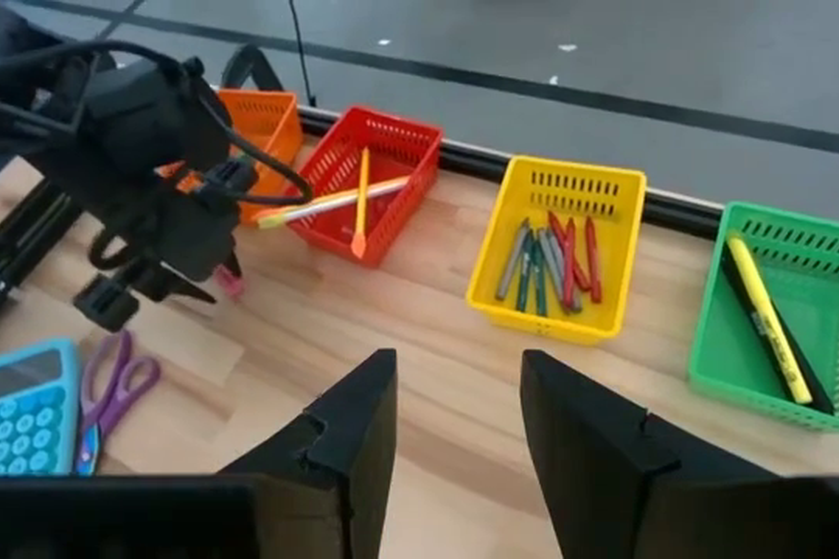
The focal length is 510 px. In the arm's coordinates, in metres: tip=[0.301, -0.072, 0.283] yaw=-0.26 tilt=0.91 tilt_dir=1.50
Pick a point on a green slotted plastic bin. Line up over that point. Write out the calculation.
Green slotted plastic bin: pixel (833, 264)
Spot straight below the gripper: (528, 510)
Offset right in the image: about 0.249 m
Offset up in the image: about 0.166 m
Image right, in the arm's axes = (cos(yaw), sin(yaw)) = (cos(-0.26), sin(-0.26)) = (0.966, -0.257)
Image up, in the arm's axes = (-sin(yaw), cos(yaw)) = (0.257, 0.966)
Move = offset right * image right + offset up * image up = 0.249 * (0.966, -0.257) + 0.166 * (0.257, 0.966) = (0.283, 0.096) m
Target = tip + move = (0.301, -0.072) + (0.283, 0.096) = (0.584, 0.024) m
Distance to move = sqrt(0.283^2 + 0.096^2) = 0.299 m
Lined up already (within 0.02 m)? 0.299 >= 0.02, so no
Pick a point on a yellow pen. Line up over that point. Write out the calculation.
Yellow pen: pixel (768, 326)
Spot straight below the gripper: (528, 510)
Offset right in the image: about 0.184 m
Offset up in the image: about 0.115 m
Image right, in the arm's axes = (cos(yaw), sin(yaw)) = (cos(-0.26), sin(-0.26)) = (0.966, -0.257)
Image up, in the arm's axes = (-sin(yaw), cos(yaw)) = (0.257, 0.966)
Move = offset right * image right + offset up * image up = 0.184 * (0.966, -0.257) + 0.115 * (0.257, 0.966) = (0.207, 0.064) m
Target = tip + move = (0.301, -0.072) + (0.207, 0.064) = (0.508, -0.008) m
Distance to move = sqrt(0.207^2 + 0.064^2) = 0.217 m
Lined up already (within 0.02 m)? 0.217 >= 0.02, so no
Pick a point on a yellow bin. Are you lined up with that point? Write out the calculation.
Yellow bin: pixel (574, 188)
Spot straight below the gripper: (528, 510)
Offset right in the image: about 0.069 m
Offset up in the image: about 0.258 m
Image right, in the arm's axes = (cos(yaw), sin(yaw)) = (cos(-0.26), sin(-0.26)) = (0.966, -0.257)
Image up, in the arm's axes = (-sin(yaw), cos(yaw)) = (0.257, 0.966)
Move = offset right * image right + offset up * image up = 0.069 * (0.966, -0.257) + 0.258 * (0.257, 0.966) = (0.133, 0.231) m
Target = tip + move = (0.301, -0.072) + (0.133, 0.231) = (0.434, 0.159) m
Distance to move = sqrt(0.133^2 + 0.231^2) = 0.267 m
Lined up (within 0.02 m)? 0.267 >= 0.02, so no
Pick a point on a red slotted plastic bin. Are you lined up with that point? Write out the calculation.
Red slotted plastic bin: pixel (401, 140)
Spot straight below the gripper: (528, 510)
Offset right in the image: about -0.089 m
Offset up in the image: about 0.345 m
Image right, in the arm's axes = (cos(yaw), sin(yaw)) = (cos(-0.26), sin(-0.26)) = (0.966, -0.257)
Image up, in the arm's axes = (-sin(yaw), cos(yaw)) = (0.257, 0.966)
Move = offset right * image right + offset up * image up = -0.089 * (0.966, -0.257) + 0.345 * (0.257, 0.966) = (0.003, 0.356) m
Target = tip + move = (0.301, -0.072) + (0.003, 0.356) = (0.304, 0.284) m
Distance to move = sqrt(0.003^2 + 0.356^2) = 0.356 m
Lined up (within 0.02 m)? 0.356 >= 0.02, so no
